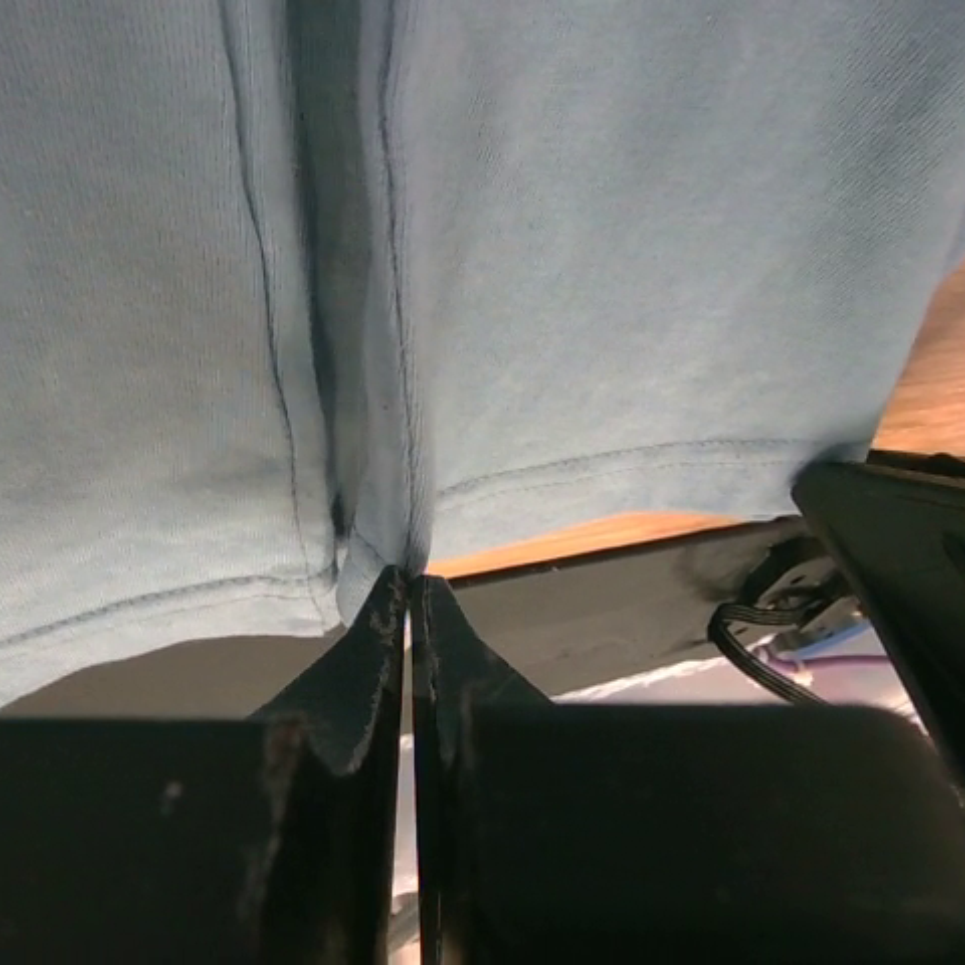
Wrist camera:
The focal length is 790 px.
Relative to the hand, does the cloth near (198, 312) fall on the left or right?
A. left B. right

A

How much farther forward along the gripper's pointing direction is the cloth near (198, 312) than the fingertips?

7 mm.

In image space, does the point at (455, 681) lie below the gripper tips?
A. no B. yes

B

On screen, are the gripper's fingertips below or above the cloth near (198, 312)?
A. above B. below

B

